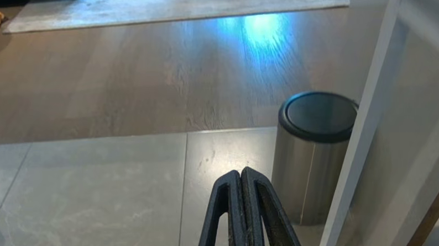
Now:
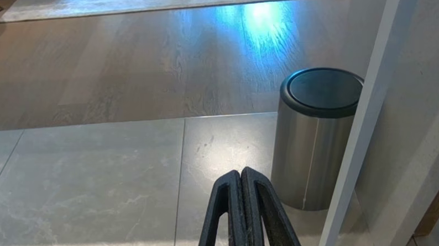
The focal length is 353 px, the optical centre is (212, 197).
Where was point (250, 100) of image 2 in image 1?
[250, 115]
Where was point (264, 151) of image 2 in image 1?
[263, 167]
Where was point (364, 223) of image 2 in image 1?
[358, 239]
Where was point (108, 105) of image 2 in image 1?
[112, 118]
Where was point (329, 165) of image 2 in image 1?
[325, 185]
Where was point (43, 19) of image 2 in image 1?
[48, 30]
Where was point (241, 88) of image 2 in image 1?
[241, 102]
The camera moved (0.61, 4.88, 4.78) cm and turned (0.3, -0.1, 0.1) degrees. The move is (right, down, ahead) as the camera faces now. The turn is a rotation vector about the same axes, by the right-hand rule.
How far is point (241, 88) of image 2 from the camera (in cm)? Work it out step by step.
Match in image 1: (241, 102)
Lens distortion: small
Corrected for the turn = (241, 102) rotated by (-0.3, 0.1, -0.1) degrees = (241, 104)
Shift in y = 104 − 88 = 16 px
Pixels from centre = 104 − 197 = -93 px
Depth = (focal length × move down − pixels from centre × move ahead) / shift = (353 × 4.88 − (-93) × 4.78) / 16 = (1722.64 − (-444.54)) / 16 = 2167.18 / 16 = 135.4 cm
